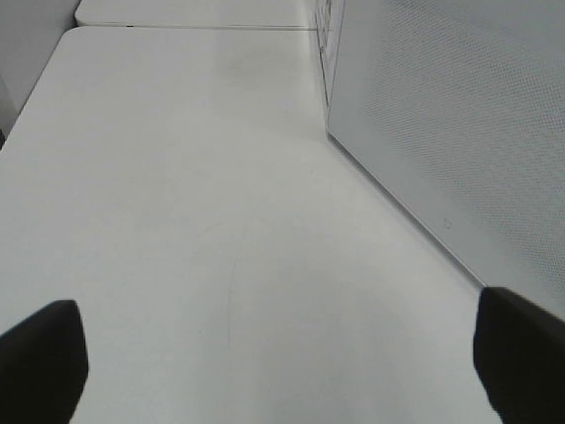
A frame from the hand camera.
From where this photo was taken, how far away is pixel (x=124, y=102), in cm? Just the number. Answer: 58.0
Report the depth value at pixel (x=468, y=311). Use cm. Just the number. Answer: 41.9
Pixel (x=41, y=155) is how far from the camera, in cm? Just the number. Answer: 51.5
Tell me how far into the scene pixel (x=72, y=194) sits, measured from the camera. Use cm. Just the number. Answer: 48.3
